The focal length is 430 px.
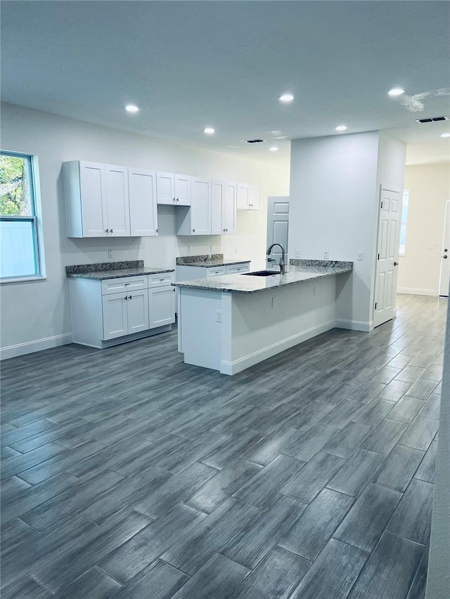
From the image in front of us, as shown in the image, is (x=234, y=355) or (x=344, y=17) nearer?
(x=344, y=17)

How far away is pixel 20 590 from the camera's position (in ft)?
5.81

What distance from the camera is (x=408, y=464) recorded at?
8.93ft

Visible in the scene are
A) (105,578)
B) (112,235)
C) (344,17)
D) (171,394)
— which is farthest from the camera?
(112,235)

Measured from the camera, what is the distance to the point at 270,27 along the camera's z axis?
2.72 meters

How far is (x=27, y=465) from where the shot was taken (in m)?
2.70

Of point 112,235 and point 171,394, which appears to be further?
point 112,235

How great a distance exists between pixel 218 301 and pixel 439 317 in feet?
15.1

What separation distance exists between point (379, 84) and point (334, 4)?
1.56m

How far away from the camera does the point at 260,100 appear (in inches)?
169

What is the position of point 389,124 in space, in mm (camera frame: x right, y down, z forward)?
(2043, -2169, 5305)

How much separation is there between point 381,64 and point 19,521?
12.8 feet

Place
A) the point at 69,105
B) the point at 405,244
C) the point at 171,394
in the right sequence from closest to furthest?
the point at 171,394 → the point at 69,105 → the point at 405,244

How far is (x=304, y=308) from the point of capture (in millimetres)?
5574

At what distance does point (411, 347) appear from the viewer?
538cm

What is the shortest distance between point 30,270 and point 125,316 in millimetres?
1245

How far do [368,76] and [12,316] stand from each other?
4.37 meters

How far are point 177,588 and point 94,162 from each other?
15.8 ft

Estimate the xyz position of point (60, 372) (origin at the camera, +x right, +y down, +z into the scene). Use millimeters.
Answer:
(-1699, 757, 4430)

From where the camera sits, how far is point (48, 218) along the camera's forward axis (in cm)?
514

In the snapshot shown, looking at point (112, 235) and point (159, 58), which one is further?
point (112, 235)

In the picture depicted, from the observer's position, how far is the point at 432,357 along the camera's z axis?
4.94m

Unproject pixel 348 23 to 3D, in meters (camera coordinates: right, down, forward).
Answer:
(0.77, -1.73, 2.68)
